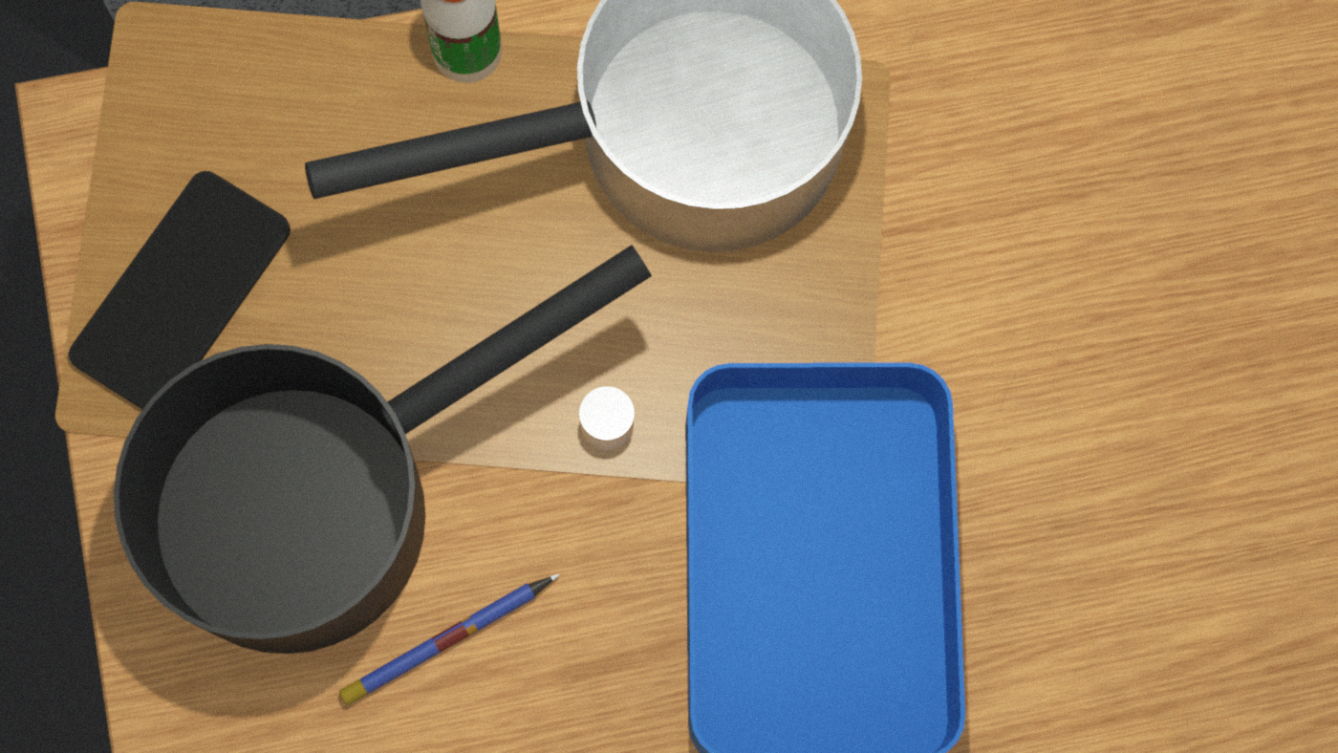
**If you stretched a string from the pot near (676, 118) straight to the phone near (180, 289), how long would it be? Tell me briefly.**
1.1 feet

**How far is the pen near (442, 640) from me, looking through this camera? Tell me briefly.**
Maybe 4.2 feet.

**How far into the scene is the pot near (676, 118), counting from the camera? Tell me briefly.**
Maybe 4.5 feet.

